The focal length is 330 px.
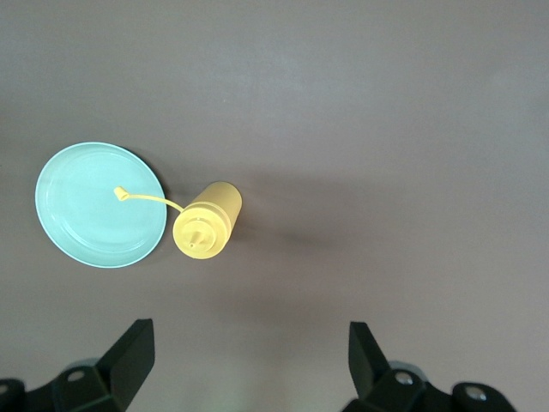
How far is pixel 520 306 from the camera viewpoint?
586 millimetres

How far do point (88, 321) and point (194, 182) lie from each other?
1.054 ft

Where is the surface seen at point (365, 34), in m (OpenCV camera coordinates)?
(0.128, -0.247, 0.472)

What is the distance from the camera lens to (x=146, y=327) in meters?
0.141

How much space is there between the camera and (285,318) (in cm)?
58.5

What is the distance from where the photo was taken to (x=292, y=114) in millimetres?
498

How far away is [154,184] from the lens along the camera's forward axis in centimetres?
50.8

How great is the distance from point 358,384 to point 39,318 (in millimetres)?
650

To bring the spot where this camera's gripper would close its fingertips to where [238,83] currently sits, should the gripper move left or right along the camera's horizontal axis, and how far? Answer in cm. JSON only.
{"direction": "left", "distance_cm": 4.6}

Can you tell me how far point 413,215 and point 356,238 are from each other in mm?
98

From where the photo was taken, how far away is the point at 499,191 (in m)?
0.532

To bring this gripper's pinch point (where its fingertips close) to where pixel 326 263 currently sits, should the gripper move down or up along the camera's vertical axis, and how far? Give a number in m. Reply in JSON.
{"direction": "down", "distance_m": 0.034}

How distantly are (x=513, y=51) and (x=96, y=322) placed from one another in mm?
799

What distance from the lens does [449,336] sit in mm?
600

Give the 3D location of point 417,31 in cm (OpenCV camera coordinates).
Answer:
(20.2, -25.2, 47.1)

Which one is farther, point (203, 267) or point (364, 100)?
point (203, 267)

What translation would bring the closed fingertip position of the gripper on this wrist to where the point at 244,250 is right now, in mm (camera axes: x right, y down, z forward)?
(-42, 11, 388)

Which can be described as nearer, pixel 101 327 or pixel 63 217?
pixel 63 217

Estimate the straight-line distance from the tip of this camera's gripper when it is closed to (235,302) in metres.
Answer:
0.430

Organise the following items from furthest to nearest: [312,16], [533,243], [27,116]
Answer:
[533,243]
[27,116]
[312,16]

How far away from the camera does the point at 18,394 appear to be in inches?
3.84

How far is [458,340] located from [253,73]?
58.4 cm

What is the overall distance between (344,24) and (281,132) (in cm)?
17.5

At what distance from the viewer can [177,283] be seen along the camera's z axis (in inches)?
22.29

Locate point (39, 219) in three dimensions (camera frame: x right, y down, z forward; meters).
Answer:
(-0.386, 0.019, 0.534)

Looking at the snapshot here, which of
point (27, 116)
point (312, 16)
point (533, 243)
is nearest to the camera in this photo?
point (312, 16)

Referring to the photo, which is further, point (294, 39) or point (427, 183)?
point (427, 183)
